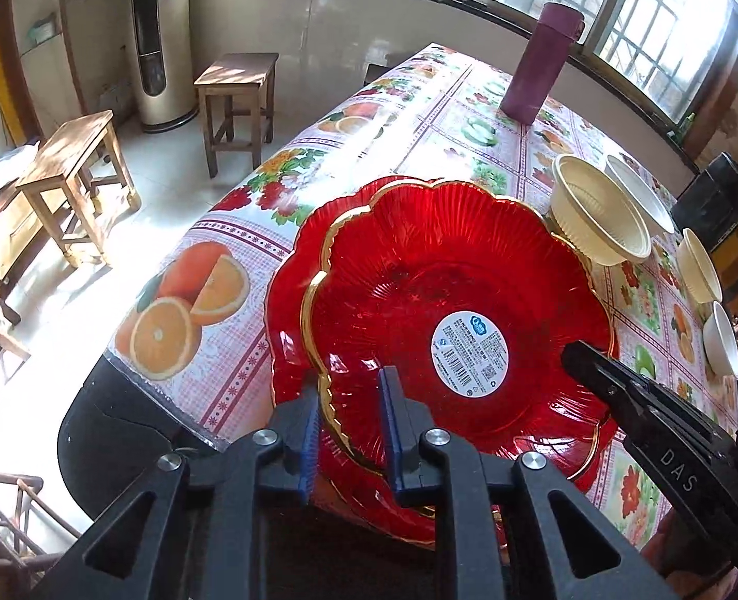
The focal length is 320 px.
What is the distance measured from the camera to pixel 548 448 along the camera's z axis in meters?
0.126

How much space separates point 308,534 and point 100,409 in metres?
0.125

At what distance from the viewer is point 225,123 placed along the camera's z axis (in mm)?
1231

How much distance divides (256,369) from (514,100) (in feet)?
1.661

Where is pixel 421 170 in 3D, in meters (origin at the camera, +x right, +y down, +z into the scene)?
(0.047, -0.115, 0.265)

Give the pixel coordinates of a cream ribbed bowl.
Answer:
(601, 218)

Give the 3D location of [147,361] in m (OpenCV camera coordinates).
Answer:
(-0.115, 0.033, 0.136)

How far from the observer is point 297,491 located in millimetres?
62

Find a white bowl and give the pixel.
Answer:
[642, 197]

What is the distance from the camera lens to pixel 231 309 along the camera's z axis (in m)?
0.160

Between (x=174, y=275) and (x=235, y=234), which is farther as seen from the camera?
(x=235, y=234)

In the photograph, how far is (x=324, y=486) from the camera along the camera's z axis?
0.134 metres

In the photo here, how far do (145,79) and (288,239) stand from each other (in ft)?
5.804

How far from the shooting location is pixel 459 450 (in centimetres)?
7.3

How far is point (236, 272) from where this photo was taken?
0.171 meters

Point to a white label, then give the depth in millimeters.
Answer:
(471, 355), 155 millimeters

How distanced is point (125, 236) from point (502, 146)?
131.8cm

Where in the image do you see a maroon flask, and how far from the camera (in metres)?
[543,57], 0.311 metres

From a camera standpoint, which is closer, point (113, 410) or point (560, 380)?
point (113, 410)

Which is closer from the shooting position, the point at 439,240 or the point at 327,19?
the point at 439,240

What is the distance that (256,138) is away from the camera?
1104mm
